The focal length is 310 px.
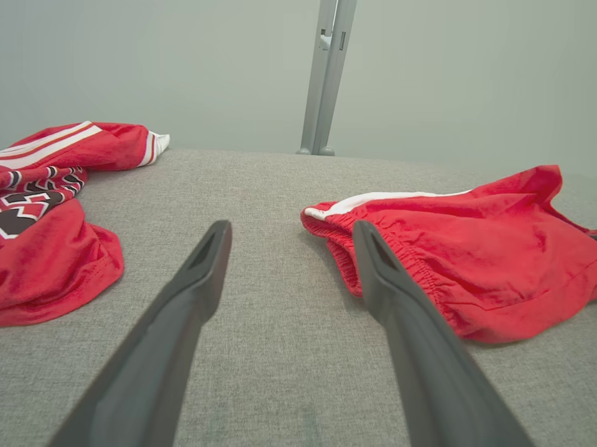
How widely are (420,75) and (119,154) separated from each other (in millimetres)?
668

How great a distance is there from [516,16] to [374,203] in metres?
0.714

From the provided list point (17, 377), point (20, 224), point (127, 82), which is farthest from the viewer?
point (127, 82)

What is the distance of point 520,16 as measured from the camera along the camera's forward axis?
0.641 m

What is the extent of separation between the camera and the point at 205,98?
2.116 feet

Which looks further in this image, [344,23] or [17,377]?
[344,23]

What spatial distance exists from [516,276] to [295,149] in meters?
0.599

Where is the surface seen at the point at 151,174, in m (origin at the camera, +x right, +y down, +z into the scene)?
(-0.164, -0.055, 0.328)

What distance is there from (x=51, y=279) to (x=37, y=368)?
0.173 feet

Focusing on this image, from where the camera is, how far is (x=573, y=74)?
0.739 meters

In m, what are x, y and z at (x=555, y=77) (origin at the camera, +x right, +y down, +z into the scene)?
(0.634, -0.362, 0.739)

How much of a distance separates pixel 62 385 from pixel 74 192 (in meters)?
0.185

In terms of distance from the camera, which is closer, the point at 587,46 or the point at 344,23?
the point at 344,23

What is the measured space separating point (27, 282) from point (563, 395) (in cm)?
34.5

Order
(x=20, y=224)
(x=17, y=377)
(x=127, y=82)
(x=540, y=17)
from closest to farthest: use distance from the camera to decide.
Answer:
(x=17, y=377) → (x=20, y=224) → (x=127, y=82) → (x=540, y=17)

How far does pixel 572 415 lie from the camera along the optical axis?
186 millimetres

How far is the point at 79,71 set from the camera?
572mm

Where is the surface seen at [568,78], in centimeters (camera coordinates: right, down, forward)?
(67.5, -36.2, 74.5)

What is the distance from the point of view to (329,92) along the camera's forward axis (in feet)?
2.259

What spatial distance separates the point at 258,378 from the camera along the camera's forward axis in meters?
0.176

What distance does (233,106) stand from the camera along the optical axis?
66.6cm

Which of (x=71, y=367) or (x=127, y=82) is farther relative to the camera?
(x=127, y=82)

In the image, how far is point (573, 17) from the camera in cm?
65.4
